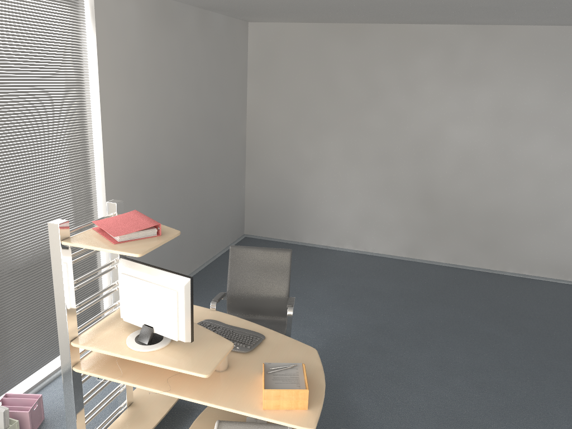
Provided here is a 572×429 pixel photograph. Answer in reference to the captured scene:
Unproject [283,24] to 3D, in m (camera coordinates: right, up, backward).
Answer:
(-0.03, 2.47, -6.44)

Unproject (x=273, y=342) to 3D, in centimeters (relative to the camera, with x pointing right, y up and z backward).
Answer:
(-8, -80, -309)

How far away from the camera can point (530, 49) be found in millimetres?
5650

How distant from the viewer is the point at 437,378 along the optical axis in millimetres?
4059

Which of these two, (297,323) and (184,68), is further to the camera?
(184,68)

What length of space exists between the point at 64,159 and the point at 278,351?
86.8 inches

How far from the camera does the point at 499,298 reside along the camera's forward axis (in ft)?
18.4

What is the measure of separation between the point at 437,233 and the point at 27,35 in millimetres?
5101

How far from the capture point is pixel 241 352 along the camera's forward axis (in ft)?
9.70

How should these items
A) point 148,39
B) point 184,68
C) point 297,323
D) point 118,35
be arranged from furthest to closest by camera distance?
point 184,68 → point 297,323 → point 148,39 → point 118,35

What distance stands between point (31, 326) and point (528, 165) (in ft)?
18.1

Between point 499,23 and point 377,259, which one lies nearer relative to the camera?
point 499,23

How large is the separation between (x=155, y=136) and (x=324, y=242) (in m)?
3.08

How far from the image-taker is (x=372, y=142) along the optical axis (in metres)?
6.47

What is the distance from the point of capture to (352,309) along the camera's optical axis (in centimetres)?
519

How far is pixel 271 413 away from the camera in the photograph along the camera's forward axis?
2448 mm

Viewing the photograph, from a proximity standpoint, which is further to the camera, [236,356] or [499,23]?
[499,23]

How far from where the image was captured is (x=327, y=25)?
628 cm

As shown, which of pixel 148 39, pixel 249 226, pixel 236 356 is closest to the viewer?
pixel 236 356

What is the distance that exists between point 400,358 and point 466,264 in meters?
2.62

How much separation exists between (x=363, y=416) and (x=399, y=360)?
868 mm

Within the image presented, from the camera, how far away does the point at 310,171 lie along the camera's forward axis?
22.4 feet

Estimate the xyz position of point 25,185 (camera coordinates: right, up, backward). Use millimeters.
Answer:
(-1818, 201, -3463)
